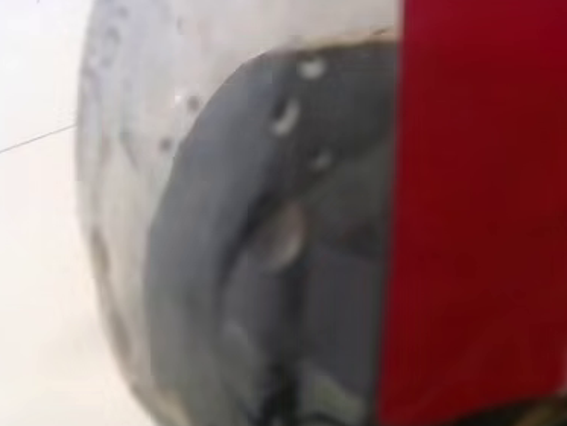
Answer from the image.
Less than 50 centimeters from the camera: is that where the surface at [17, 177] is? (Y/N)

Y

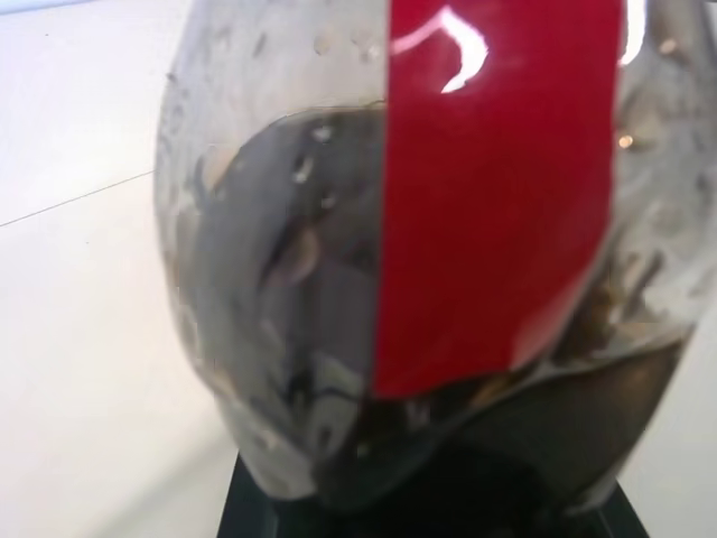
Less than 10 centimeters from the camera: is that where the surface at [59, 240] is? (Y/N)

N

